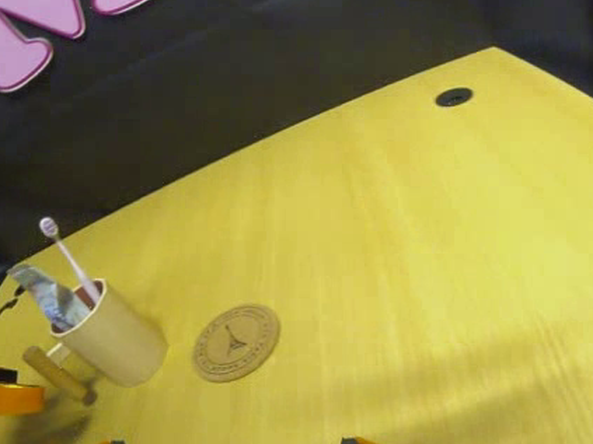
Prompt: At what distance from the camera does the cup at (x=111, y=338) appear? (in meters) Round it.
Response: 0.37 meters

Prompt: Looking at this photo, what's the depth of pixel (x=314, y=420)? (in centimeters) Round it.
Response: 29 centimeters

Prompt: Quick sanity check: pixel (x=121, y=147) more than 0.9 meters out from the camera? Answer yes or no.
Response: No

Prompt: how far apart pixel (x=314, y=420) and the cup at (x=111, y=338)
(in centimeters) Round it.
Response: 21 centimeters

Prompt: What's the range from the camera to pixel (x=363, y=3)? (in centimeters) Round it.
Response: 60 centimeters

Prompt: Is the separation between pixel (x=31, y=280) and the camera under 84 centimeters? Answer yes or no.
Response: Yes

